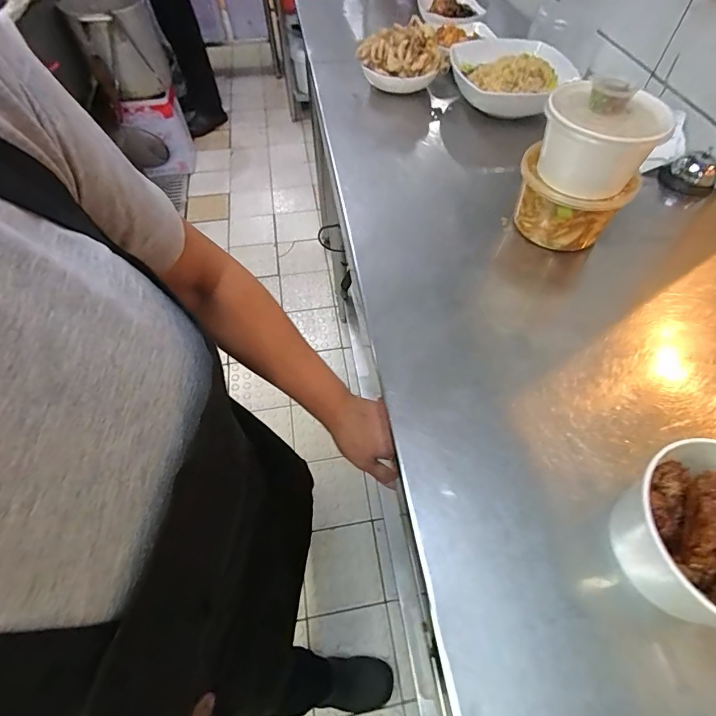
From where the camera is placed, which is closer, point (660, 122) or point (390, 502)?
point (660, 122)

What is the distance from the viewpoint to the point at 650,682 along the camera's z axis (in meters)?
0.296

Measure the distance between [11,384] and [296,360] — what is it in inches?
10.99

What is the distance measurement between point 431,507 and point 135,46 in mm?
2188

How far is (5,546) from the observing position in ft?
0.467

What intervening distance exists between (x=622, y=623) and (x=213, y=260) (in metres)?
0.457

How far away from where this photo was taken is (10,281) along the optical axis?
0.154 m

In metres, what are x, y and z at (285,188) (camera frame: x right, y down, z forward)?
(-0.359, -0.854, 2.058)

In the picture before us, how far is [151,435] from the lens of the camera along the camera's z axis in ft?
0.619

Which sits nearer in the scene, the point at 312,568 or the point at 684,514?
the point at 684,514

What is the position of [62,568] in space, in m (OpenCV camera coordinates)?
(-0.108, 0.078, 0.154)

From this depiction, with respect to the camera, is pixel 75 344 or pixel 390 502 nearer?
pixel 75 344

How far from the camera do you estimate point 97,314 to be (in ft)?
0.584

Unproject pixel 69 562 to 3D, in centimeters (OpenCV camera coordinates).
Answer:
(-10.8, 7.6, 15.6)

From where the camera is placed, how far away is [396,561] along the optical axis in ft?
3.499

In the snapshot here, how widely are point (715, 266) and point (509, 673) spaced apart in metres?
0.568

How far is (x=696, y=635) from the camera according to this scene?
0.308 meters

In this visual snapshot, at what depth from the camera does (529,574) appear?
33.9 centimetres

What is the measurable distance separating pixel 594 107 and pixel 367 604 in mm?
1116

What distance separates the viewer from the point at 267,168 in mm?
2217

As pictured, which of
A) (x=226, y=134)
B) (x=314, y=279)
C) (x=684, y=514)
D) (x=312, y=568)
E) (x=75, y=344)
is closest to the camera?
(x=75, y=344)

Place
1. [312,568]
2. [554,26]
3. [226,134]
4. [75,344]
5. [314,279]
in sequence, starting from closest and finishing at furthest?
[75,344], [554,26], [312,568], [314,279], [226,134]

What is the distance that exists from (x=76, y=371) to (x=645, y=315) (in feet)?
1.923
